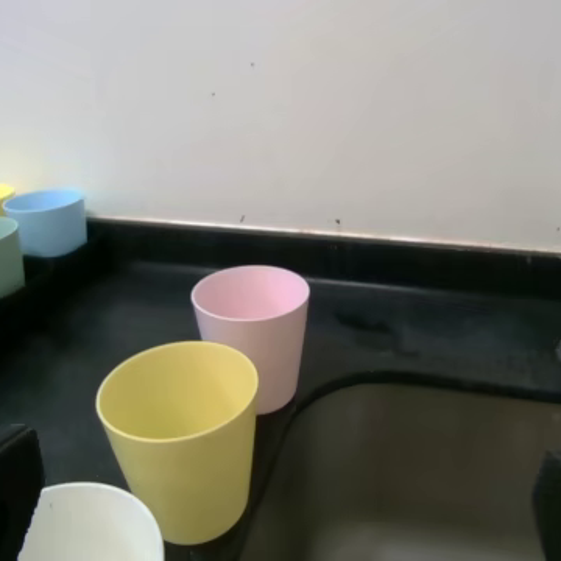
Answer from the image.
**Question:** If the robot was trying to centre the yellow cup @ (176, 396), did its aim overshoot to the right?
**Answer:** yes

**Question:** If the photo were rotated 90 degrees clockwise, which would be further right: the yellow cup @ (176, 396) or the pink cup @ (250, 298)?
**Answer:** the pink cup

